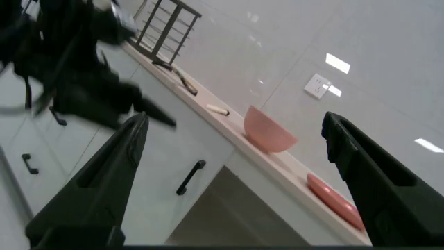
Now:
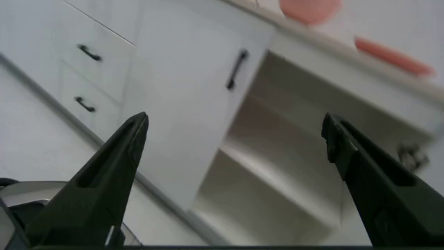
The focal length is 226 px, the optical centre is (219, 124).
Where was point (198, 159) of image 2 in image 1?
out of view
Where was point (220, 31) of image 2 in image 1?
[185, 135]
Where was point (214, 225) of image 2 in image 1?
out of view
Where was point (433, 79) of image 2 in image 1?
hidden
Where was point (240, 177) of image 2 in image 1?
out of view
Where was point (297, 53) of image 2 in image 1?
[251, 178]
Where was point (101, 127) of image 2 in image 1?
[37, 195]
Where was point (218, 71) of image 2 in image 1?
[173, 173]
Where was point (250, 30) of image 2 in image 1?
[212, 142]
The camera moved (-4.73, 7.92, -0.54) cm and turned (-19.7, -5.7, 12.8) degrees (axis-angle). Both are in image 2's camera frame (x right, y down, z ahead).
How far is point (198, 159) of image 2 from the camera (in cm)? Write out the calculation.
Match in image 1: out of view, so can't triangulate
Depth ≈ 71.2 cm
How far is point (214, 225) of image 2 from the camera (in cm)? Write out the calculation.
Match in image 1: out of view, so can't triangulate
Depth ≈ 74.5 cm
